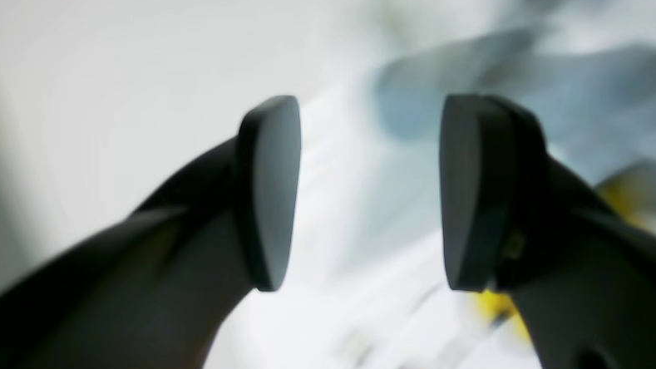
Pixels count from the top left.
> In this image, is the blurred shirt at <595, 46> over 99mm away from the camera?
yep
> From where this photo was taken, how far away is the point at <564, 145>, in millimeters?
151mm
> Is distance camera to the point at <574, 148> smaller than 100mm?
nope
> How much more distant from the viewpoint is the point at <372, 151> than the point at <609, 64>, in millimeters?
81mm
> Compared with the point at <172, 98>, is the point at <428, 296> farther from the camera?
nope
